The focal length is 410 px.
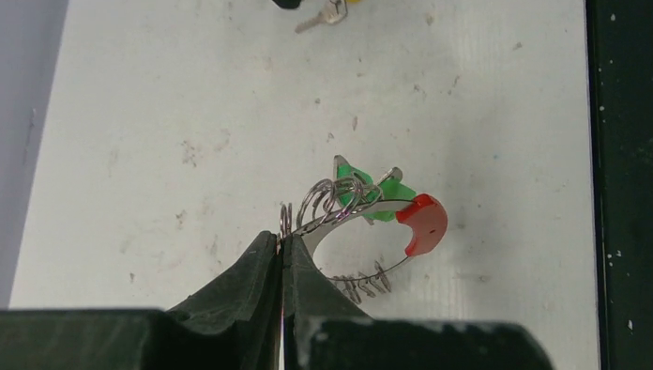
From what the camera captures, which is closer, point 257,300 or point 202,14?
point 257,300

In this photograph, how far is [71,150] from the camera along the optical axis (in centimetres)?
55.4

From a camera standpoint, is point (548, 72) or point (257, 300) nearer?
point (257, 300)

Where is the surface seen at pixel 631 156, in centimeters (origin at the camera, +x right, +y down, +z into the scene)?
(17.2, -1.6, 24.2)

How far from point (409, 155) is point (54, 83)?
23.88 inches

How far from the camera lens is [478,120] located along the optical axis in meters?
0.288

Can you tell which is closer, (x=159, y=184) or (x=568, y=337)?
(x=568, y=337)

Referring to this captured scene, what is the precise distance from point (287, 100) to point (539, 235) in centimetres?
23.1

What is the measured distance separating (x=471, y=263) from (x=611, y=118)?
118 mm

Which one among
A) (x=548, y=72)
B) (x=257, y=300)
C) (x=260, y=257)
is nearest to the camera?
(x=257, y=300)

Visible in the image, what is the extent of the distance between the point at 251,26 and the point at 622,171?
1.114ft

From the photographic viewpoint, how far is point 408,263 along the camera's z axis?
29.0 cm

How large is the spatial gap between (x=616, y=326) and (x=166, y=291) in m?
0.367

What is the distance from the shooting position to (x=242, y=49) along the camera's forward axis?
1.372 ft

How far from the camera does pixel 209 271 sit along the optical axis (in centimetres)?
37.9

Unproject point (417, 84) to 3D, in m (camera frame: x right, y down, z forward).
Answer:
(0.068, -0.076, 0.315)

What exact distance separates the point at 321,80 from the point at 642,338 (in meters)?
0.279

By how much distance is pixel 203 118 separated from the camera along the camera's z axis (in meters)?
0.427

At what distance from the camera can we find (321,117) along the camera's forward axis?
35.2cm

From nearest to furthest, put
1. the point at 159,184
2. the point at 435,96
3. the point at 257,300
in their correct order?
1. the point at 257,300
2. the point at 435,96
3. the point at 159,184

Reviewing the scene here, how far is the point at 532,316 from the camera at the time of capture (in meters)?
0.248

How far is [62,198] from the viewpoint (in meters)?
0.542

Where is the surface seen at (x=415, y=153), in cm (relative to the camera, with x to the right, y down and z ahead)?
(6.4, -2.3, 30.4)
